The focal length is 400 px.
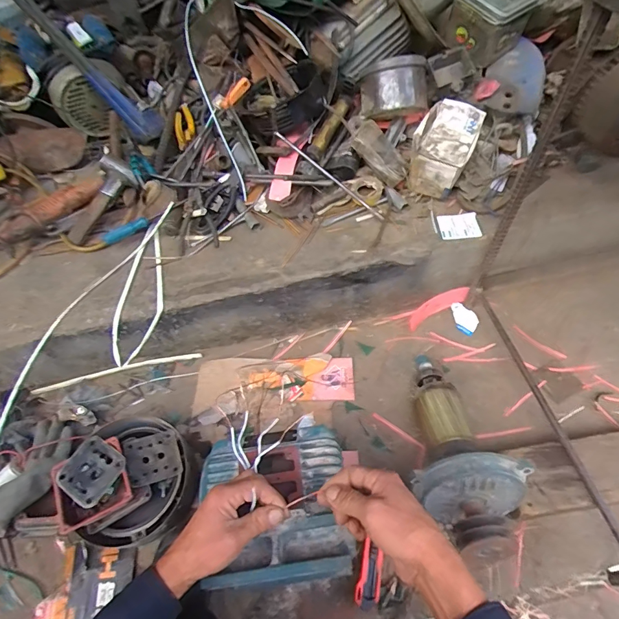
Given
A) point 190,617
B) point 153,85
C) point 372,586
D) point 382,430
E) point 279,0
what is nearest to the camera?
point 190,617

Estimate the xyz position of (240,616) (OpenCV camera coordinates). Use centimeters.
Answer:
(-10.7, 47.7, 62.1)

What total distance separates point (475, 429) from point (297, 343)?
1.288 feet

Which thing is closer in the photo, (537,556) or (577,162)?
(537,556)

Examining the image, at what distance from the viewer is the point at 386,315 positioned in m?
0.89

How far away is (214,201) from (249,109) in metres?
0.21

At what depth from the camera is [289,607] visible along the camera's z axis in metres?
0.62

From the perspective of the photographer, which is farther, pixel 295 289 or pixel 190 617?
pixel 295 289

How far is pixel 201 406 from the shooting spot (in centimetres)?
80.2

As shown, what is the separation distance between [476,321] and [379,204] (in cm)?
33.2

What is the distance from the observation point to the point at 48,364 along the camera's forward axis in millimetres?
830

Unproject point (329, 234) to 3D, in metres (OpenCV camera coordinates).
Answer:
(0.041, -0.151, 0.805)

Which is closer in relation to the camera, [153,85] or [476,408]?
[476,408]

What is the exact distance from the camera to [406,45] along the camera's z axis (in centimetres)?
86.0

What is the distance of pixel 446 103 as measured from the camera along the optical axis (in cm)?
78.7

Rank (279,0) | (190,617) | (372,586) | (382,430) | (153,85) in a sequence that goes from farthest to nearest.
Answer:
(153,85) → (279,0) → (382,430) → (372,586) → (190,617)

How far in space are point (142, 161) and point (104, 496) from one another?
673mm

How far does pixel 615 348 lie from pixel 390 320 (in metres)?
0.46

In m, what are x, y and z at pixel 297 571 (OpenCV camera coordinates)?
(-0.014, 0.311, 0.473)

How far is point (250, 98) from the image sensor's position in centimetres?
90.0

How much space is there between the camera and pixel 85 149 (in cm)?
111.0

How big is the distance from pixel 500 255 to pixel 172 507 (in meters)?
0.79

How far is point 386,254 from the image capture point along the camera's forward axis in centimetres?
76.3
